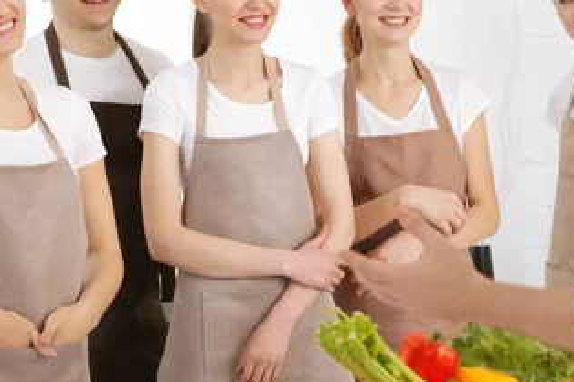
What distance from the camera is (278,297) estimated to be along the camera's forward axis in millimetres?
3018

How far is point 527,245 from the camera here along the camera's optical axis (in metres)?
4.26

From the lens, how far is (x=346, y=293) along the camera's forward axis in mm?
3270

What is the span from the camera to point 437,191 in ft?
10.8

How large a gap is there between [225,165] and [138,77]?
0.45 meters

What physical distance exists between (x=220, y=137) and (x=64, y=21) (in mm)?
534

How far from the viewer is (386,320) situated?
321cm

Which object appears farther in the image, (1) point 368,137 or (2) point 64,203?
(1) point 368,137

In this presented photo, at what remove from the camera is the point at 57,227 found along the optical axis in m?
2.74

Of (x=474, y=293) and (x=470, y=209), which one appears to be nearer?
(x=474, y=293)

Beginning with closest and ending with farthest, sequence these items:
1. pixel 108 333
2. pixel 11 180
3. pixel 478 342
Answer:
pixel 478 342 → pixel 11 180 → pixel 108 333

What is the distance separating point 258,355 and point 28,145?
2.10ft

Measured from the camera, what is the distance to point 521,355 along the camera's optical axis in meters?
2.16

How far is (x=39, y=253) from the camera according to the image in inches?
107

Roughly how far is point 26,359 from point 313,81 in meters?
0.90

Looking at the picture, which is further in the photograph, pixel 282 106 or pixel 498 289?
pixel 282 106

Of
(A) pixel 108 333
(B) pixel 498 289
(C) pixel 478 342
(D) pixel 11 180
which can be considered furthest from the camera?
(A) pixel 108 333

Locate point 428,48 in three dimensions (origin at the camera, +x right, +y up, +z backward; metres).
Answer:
(0.43, 0.44, -4.43)

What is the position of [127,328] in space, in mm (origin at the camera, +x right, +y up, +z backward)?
(-364, -312, -3289)

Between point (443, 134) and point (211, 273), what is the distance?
27.4 inches

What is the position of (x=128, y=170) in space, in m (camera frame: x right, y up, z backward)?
(-0.36, 0.05, -3.31)

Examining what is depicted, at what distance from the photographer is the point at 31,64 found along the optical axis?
3.28m

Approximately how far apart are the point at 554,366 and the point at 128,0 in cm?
369
